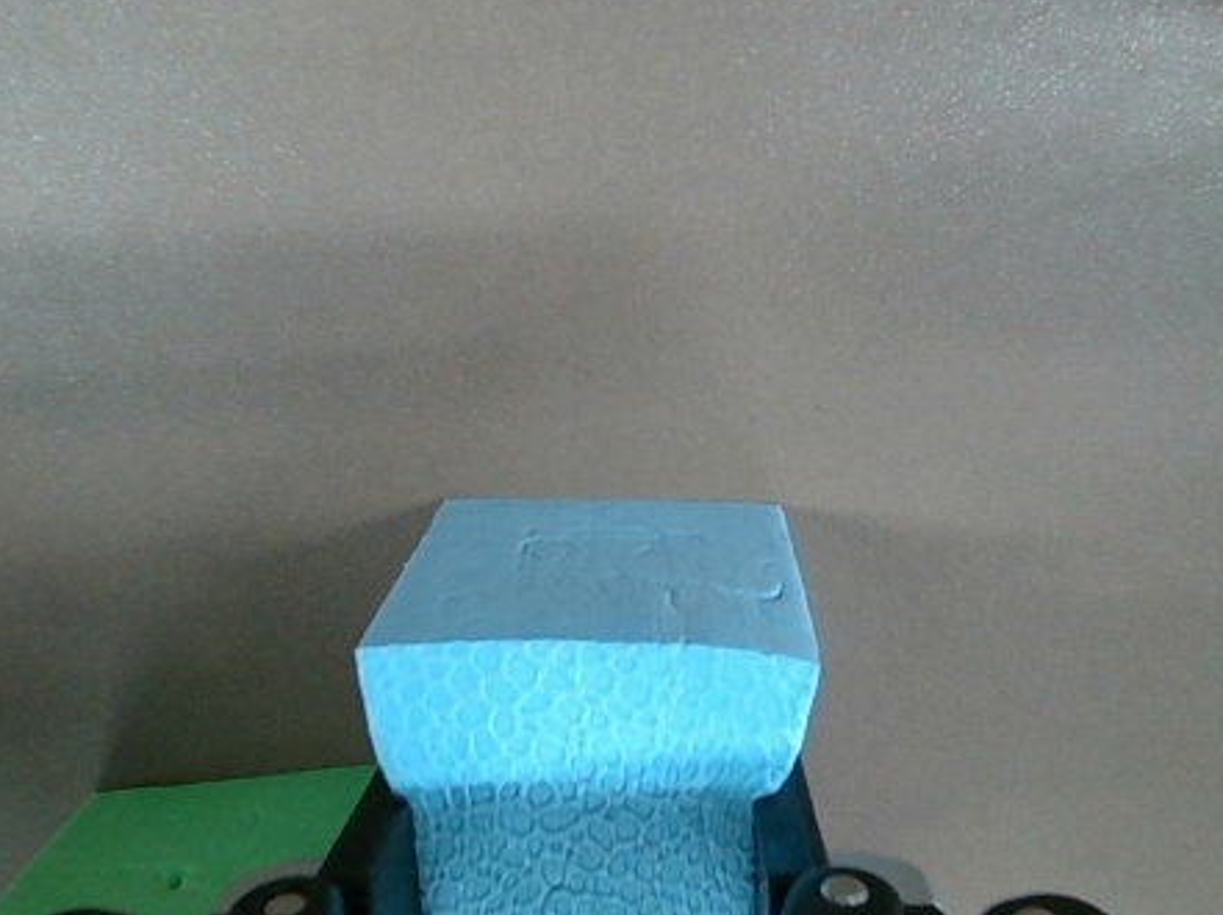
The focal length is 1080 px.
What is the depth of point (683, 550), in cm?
15.7
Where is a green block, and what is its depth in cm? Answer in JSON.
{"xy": [151, 855], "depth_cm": 18.1}
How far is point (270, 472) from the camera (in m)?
0.189
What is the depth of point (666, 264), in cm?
18.1
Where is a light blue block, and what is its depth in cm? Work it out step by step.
Location: (583, 725)
Edge pixels: (386, 774), (786, 774)
Apparent size = 786 - 386 = 400 px
True size ≈ 5.0 cm
Depth = focal length · true size / apparent size = 1080 · 5.0 / 400 = 13.5 cm
